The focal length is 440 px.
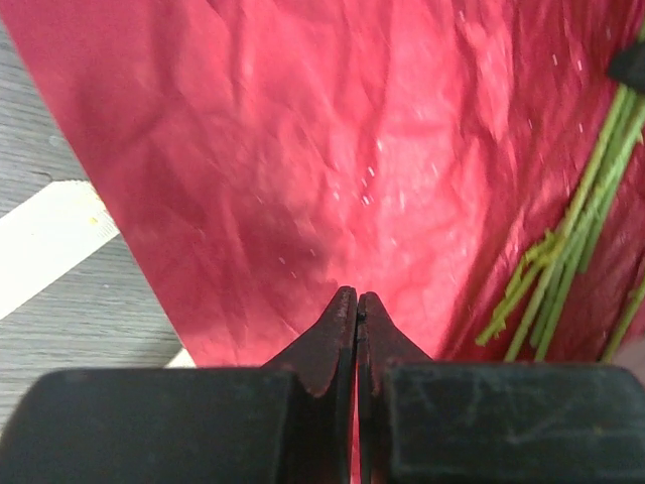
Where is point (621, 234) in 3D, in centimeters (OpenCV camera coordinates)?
(15.6, -0.4, 21.2)

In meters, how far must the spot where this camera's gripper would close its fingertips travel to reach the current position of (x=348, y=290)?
0.011

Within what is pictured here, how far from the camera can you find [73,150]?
0.136 m

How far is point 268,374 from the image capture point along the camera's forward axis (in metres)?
0.035

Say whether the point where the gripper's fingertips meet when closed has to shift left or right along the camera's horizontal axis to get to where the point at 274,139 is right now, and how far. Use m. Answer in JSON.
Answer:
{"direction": "left", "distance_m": 0.028}

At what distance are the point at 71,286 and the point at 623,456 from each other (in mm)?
160

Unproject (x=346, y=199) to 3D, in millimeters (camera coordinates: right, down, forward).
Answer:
(9, -16, 168)

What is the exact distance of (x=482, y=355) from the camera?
20.9 centimetres

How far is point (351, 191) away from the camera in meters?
0.167

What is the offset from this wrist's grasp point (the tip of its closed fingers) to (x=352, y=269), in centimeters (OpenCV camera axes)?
(0.1, -0.7, 3.0)

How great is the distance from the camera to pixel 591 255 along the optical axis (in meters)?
0.211

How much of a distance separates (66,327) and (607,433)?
165 mm

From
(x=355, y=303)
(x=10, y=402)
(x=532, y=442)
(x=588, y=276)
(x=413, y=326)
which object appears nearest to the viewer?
(x=532, y=442)

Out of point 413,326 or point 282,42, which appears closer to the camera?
point 282,42

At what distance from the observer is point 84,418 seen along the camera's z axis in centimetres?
3.3

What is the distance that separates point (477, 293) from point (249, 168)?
0.118 meters

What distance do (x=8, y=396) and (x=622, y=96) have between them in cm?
27.1

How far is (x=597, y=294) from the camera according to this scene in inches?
8.63

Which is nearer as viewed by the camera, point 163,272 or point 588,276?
point 163,272

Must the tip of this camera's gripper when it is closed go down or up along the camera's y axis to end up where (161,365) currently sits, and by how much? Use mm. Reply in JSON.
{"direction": "down", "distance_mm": 28}

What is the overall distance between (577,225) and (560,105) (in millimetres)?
60

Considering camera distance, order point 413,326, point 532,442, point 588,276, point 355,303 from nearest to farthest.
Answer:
point 532,442, point 355,303, point 413,326, point 588,276

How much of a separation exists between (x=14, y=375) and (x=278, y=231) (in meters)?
0.101

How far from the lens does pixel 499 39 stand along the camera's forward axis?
0.164 metres

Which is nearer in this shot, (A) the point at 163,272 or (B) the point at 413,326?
(A) the point at 163,272

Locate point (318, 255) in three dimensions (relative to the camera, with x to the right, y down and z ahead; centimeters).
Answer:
(-0.1, 0.5, 17.4)

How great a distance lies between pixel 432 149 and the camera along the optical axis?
17.0cm
